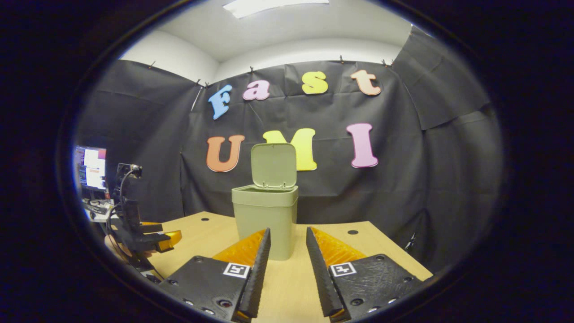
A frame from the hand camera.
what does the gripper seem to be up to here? probably reaching for the bin or its lid
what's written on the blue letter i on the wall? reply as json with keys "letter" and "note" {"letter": "i", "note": "the letter i is pink, not blue, and nothing is visibly written on it"}
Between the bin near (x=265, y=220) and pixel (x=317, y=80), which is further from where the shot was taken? Of the pair pixel (x=317, y=80) and the bin near (x=265, y=220), the one farther out is pixel (x=317, y=80).
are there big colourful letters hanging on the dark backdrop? yes, there are
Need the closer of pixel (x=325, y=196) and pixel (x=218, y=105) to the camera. For pixel (x=325, y=196) versus pixel (x=218, y=105), closer to the camera is pixel (x=325, y=196).
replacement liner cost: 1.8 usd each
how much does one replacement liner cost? 1.8 usd
